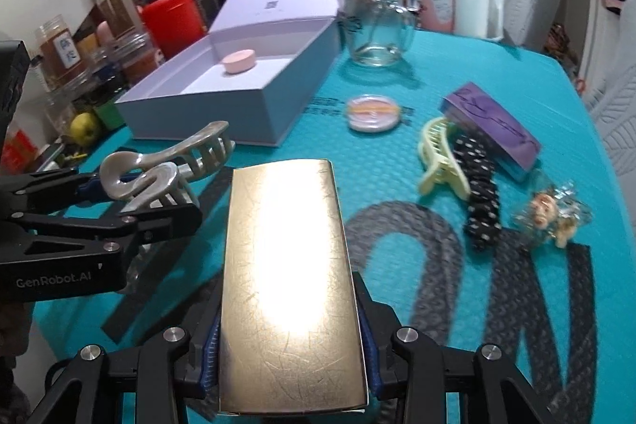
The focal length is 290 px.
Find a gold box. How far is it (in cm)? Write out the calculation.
Pixel: (292, 285)
Edge pixels: (222, 289), (353, 284)
Size in the image = sqrt((353 - 222)**2 + (289 - 284)**2) = 131 px
Actual size ~ 4.5 cm
Depth = focal length * actual size / size in the image = 290 * 4.5 / 131 = 10.0 cm
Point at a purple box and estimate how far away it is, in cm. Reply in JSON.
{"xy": [493, 123], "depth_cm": 18.2}
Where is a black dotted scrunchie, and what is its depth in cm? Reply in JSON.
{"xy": [481, 184], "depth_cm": 15.5}
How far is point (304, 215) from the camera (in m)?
0.110
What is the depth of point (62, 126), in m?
0.400
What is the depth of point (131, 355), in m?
0.068
